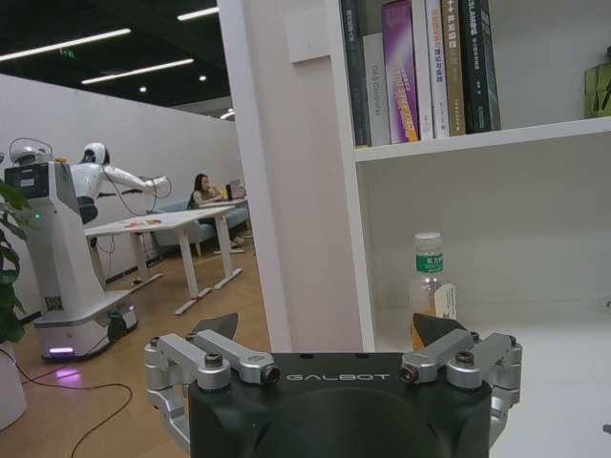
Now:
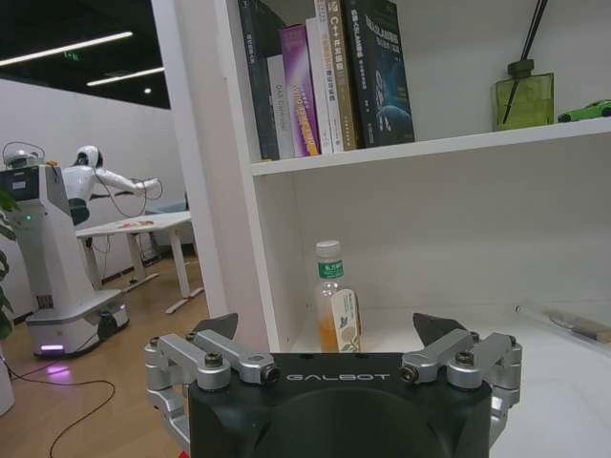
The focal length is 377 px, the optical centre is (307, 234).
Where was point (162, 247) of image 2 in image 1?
[163, 247]
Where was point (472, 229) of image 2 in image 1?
[556, 222]
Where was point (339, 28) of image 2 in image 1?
[454, 2]
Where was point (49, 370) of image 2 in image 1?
[59, 374]
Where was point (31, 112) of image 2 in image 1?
[32, 108]
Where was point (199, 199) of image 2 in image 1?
[259, 193]
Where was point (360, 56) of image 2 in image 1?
[474, 34]
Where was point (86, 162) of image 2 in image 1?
[93, 160]
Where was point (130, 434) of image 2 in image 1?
[154, 439]
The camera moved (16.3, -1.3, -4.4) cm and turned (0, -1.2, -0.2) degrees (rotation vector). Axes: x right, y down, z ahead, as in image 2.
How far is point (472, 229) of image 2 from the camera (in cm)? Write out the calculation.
In image 1: (556, 222)
Lens distortion: small
With the camera's turn undone = (556, 222) rotated by (0, 1.2, 0.2) degrees = (568, 223)
Disparity in x = 568 − 472 = 96 px
Pixels from centre = 568 − 307 = 261 px
Depth = (focal length × move right − pixels from centre × move ahead) / disparity = (377 × 16.3 − 261 × (-4.4)) / 96 = (6145.1 − (-1148.4)) / 96 = 7293.5 / 96 = 76.0 cm
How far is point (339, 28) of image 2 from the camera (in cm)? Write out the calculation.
In image 1: (454, 2)
Lens distortion: small
With the camera's turn undone = (454, 2) rotated by (0, 1.2, 0.2) degrees = (464, 1)
Disparity in x = 464 − 339 = 125 px
Pixels from centre = 464 − 307 = 157 px
Depth = (focal length × move right − pixels from centre × move ahead) / disparity = (377 × 16.3 − 157 × (-4.4)) / 125 = (6145.1 − (-690.8)) / 125 = 6835.9 / 125 = 54.7 cm
